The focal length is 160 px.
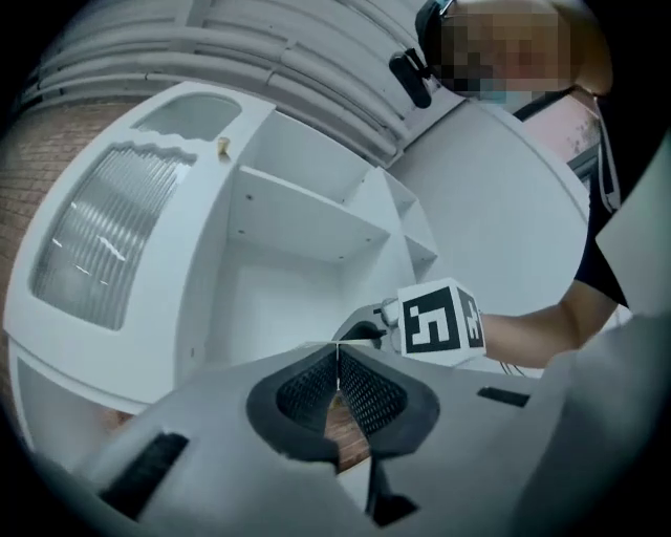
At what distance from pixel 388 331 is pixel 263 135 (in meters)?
0.611

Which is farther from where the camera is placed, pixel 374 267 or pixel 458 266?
pixel 458 266

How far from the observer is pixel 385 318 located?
181 millimetres

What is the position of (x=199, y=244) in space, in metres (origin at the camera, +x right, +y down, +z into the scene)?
(-0.151, -0.026, 0.142)

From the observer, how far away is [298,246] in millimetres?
453

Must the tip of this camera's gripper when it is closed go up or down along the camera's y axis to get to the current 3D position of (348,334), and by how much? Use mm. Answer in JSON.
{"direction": "down", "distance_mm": 46}

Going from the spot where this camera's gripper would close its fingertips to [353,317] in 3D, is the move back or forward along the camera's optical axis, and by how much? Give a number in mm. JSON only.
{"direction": "forward", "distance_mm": 121}

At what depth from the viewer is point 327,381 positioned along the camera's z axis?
9.3cm

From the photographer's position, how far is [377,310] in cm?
20.5

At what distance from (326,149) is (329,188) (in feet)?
0.553

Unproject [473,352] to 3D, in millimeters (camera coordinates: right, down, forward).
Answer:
(109, 68, 94)

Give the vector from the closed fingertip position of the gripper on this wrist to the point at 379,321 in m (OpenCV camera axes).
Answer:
(0.047, 0.015, 0.084)

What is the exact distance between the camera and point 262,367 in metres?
0.071

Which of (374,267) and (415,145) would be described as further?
(415,145)

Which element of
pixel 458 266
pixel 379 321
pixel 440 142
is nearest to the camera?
pixel 379 321

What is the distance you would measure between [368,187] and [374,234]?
0.250 metres

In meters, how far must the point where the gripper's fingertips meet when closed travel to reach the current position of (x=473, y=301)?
0.136

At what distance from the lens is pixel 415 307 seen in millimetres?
140

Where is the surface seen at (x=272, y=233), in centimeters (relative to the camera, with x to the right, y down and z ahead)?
(-16.4, -8.9, 38.2)

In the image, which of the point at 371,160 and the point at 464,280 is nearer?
the point at 464,280

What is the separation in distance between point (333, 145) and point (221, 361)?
0.695 metres

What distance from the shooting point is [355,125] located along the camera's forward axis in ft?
2.812

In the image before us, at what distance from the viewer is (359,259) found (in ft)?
1.665

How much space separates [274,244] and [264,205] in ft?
0.525

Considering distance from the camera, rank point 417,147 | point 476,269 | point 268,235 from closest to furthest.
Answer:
point 268,235, point 476,269, point 417,147

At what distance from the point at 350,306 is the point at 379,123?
144.4 centimetres

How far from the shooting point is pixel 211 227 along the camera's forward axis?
0.175 meters
